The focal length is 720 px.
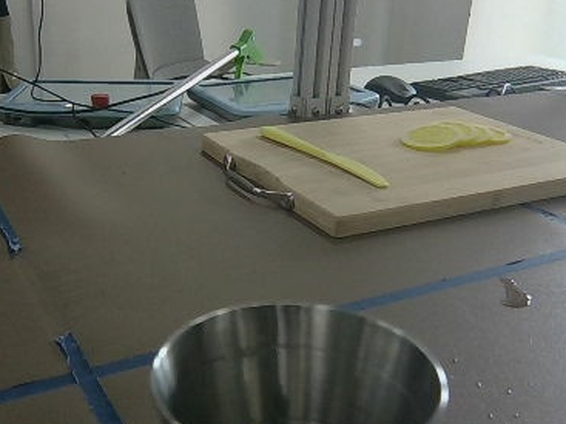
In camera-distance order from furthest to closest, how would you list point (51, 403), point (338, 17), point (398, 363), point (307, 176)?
point (338, 17)
point (307, 176)
point (51, 403)
point (398, 363)

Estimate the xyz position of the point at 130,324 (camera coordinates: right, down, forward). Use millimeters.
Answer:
(-86, 64, 400)

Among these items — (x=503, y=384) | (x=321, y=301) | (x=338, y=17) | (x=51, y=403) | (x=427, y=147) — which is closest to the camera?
(x=51, y=403)

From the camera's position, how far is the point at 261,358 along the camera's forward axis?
0.188 metres

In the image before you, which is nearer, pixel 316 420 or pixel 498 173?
pixel 316 420

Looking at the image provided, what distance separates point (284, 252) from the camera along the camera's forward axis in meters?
0.501

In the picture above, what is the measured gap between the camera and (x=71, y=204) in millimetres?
561

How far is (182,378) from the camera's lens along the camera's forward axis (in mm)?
174

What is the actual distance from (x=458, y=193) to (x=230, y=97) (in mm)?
726

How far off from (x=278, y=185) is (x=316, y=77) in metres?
0.260

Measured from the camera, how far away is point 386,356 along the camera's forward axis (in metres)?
0.180

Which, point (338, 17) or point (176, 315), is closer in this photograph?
point (176, 315)

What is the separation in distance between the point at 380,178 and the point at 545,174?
15.0 centimetres

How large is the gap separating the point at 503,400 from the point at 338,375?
0.660 feet

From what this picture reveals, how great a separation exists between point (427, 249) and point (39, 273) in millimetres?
268

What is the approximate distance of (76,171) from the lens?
0.633 metres

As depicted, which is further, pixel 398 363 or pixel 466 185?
pixel 466 185

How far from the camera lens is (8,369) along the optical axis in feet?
1.152

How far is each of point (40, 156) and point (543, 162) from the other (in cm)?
46.3

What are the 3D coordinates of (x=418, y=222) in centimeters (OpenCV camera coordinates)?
(10.4, 0.8, 56.4)

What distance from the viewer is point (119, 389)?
0.343 meters

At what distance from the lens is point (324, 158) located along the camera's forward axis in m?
0.636

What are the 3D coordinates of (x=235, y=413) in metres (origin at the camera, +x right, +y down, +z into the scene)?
(-0.012, 0.052, 0.185)
